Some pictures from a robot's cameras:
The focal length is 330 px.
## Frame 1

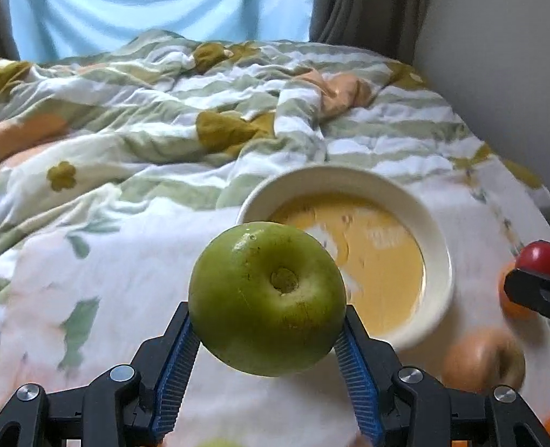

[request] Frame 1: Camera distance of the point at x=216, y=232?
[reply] 12.5 inches
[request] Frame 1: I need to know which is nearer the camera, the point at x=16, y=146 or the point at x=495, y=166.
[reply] The point at x=495, y=166
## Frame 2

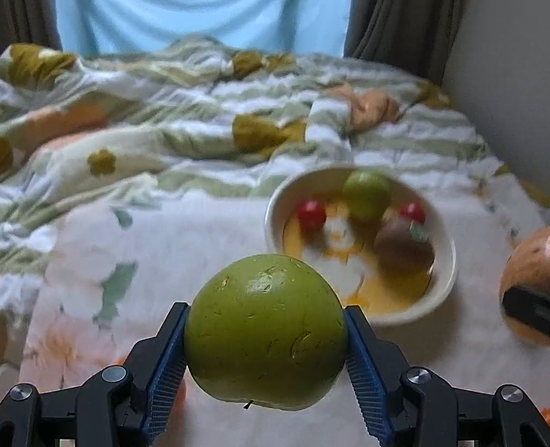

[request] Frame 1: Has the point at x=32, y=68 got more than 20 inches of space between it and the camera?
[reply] Yep
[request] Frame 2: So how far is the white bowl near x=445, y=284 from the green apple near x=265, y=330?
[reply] 10.0 inches
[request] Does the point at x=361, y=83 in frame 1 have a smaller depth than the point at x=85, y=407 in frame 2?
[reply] Nope
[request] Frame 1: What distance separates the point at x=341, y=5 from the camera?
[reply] 43.9 inches
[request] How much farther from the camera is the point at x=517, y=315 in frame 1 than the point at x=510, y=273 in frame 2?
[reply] 4.6 inches
